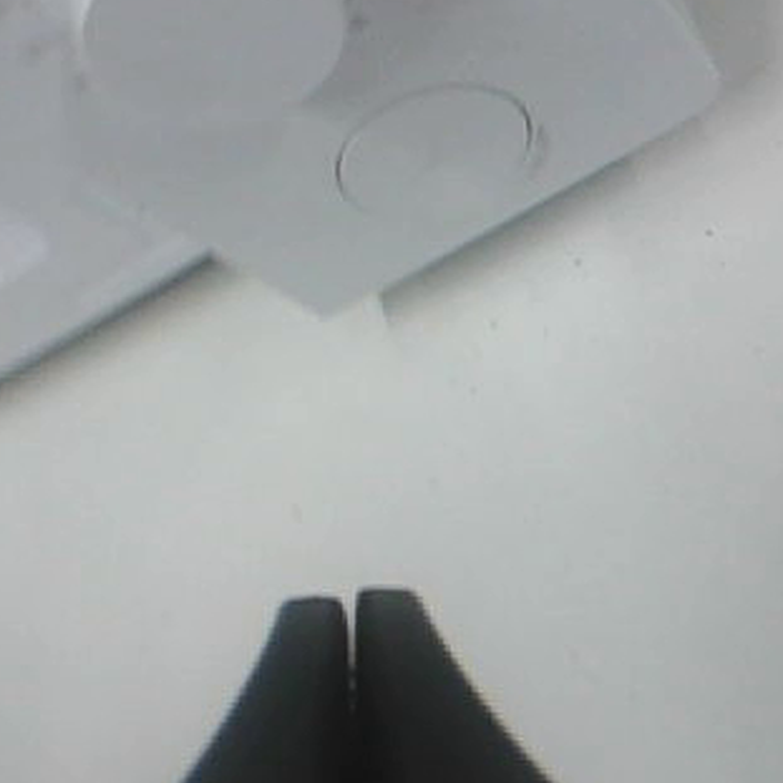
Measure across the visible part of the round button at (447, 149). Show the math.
Physical size ≈ 3.6 cm
Edges: (343, 149), (532, 149)
Size in the image = 532 - 343 = 189 px
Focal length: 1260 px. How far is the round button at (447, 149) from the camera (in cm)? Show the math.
Distance from the camera = focal length * physical size / size in the image = 1260 * 3.6 / 189 = 24.0 cm
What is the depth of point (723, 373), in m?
0.230
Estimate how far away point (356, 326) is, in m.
0.279
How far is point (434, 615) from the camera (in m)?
0.240
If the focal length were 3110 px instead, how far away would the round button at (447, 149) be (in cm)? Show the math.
Distance from the camera = focal length * physical size / size in the image = 3110 * 3.6 / 189 = 59.2 cm
